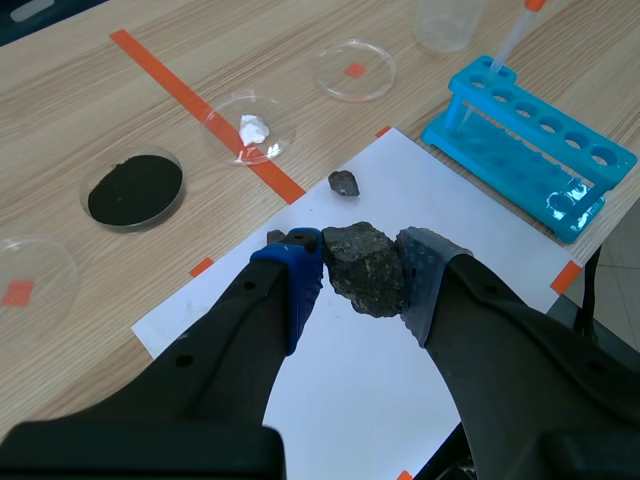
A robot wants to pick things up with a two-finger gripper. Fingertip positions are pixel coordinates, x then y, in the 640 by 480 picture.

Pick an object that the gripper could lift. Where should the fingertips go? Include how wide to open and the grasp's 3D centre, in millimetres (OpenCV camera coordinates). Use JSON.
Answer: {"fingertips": [[315, 185], [371, 191]], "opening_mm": 50, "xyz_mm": [18, -52, 349]}

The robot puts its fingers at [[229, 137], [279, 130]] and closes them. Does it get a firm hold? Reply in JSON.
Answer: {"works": true}

